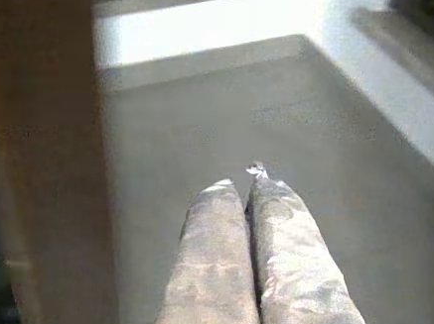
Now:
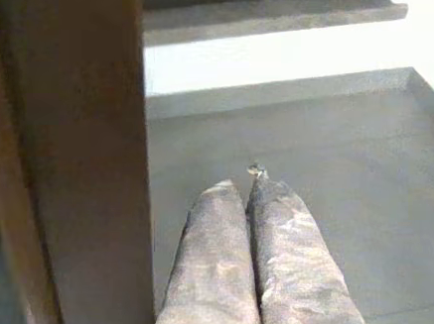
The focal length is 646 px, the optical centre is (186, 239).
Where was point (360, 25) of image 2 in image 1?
out of view
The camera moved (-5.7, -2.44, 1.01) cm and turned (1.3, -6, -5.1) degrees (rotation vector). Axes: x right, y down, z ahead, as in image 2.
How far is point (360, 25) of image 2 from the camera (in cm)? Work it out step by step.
Match in image 1: out of view, so can't triangulate
Estimated depth ≈ 174.6 cm
